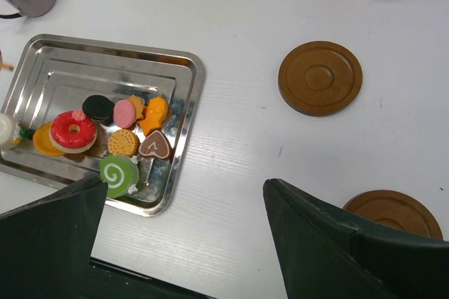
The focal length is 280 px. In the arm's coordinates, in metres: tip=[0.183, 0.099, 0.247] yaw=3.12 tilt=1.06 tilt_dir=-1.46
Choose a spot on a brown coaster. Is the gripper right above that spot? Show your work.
Brown coaster: at (320, 75)
Where the gripper would land: (225, 187)
Error right in the picture: about 0.137 m
Error up in the picture: about 0.155 m
Picture right, in the arm's axes = (cos(yaw), sin(yaw)) = (cos(3.12), sin(3.12)) = (-1.000, 0.022)
Picture up, in the arm's axes = (-sin(yaw), cos(yaw)) = (-0.022, -1.000)
Move = error right * picture right + error up * picture up = 0.137 * (-1.000, 0.022) + 0.155 * (-0.022, -1.000) = (-0.140, -0.152) m
Target = tip + move = (0.183, 0.099) + (-0.140, -0.152) = (0.043, -0.053) m
Distance to move = sqrt((-0.140)^2 + (-0.152)^2) = 0.207 m
Lined up (within 0.02 m)? 0.207 >= 0.02, so no
